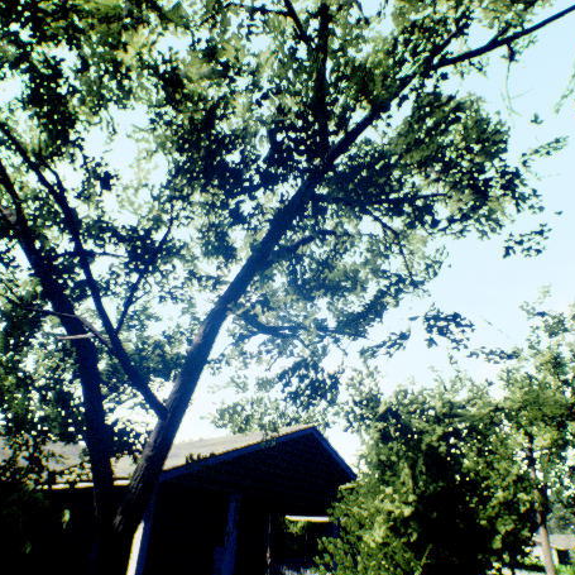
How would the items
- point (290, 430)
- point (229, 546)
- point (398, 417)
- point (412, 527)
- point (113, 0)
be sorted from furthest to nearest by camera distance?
point (290, 430), point (229, 546), point (398, 417), point (412, 527), point (113, 0)

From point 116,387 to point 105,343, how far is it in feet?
4.20

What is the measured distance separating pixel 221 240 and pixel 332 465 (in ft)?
38.3

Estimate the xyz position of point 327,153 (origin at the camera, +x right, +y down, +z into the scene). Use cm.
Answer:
(34, -111, 357)

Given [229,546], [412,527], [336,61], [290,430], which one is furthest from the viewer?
[290,430]

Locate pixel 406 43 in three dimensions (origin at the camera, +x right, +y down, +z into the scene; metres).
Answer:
(0.75, -1.53, 2.77)

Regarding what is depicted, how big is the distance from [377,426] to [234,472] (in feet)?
13.0

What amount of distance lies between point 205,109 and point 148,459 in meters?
2.90

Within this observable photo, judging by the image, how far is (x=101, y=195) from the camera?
3858mm

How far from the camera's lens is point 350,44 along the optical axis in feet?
11.4

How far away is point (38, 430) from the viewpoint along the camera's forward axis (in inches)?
128

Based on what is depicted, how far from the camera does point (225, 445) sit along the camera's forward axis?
1021 centimetres

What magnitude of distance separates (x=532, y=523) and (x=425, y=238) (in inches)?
800

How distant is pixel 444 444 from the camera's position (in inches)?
255

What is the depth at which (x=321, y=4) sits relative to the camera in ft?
9.80

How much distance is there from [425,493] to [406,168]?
16.6 feet

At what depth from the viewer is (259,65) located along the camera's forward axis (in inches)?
126

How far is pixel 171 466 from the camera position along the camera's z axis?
24.8ft

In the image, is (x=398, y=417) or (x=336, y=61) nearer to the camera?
(x=336, y=61)

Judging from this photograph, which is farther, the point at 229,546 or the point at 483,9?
the point at 229,546

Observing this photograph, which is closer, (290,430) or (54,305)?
(54,305)

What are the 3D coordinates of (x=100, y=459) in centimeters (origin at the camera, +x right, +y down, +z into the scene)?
(-145, 134, 299)

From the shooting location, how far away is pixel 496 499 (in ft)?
60.5
